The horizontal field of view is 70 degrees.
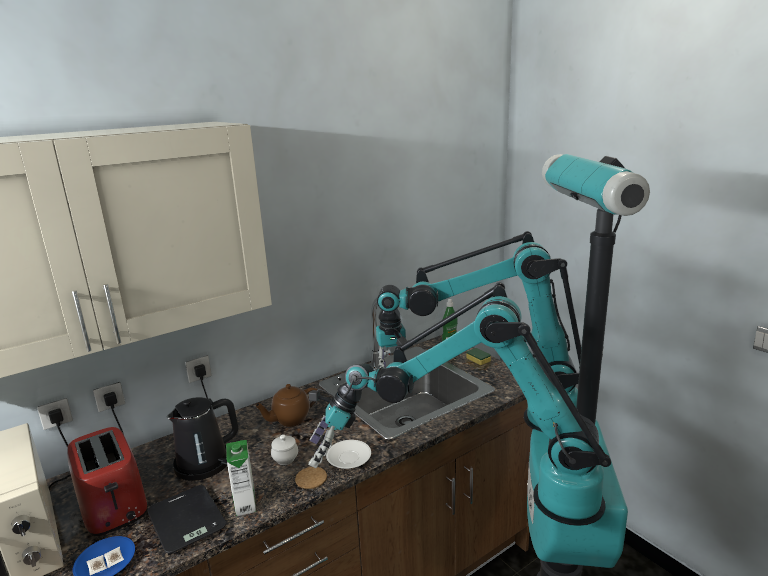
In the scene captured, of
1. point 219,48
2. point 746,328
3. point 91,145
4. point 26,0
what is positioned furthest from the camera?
point 746,328

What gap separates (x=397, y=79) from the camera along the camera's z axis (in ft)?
7.119

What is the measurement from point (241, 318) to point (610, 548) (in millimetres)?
1396

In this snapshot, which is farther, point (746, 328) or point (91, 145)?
point (746, 328)

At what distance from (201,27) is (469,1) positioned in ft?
3.763

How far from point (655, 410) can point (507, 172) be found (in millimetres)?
1256

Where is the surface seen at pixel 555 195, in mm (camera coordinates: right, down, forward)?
(770, -416, 2462)

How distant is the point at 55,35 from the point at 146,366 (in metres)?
1.038

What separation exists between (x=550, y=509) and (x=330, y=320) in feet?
3.974

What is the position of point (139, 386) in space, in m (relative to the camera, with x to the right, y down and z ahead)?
(-0.842, 0.339, 1.887)

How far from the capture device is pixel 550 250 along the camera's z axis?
2.557m

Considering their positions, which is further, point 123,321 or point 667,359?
point 667,359

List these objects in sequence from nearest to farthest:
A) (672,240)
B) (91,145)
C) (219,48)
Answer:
(91,145), (219,48), (672,240)

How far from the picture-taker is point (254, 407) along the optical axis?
2142 mm

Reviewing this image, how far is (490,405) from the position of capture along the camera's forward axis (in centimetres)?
208.6

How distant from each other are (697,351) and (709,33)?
1.127 meters

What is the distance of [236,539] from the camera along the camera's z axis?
152.7cm

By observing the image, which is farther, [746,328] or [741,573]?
[741,573]

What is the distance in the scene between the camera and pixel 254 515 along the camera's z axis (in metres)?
1.595

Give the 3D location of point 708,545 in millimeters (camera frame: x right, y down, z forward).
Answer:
(1330, 1055, 2247)

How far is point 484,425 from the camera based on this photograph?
2.121 m

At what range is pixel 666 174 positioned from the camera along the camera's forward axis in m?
2.035

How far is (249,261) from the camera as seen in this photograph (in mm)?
1679
